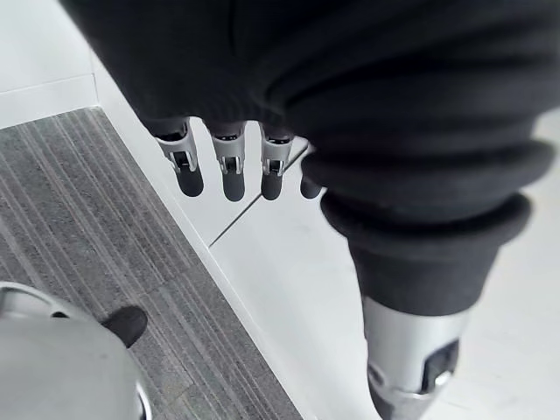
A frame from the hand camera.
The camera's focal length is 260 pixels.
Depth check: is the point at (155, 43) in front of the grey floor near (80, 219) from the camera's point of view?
yes

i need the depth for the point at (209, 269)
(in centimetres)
57.9 cm

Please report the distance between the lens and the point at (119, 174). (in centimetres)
55.4 cm

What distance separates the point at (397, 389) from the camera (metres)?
0.070 m

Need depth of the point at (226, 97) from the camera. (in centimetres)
6.8 cm

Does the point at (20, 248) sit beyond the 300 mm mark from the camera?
yes

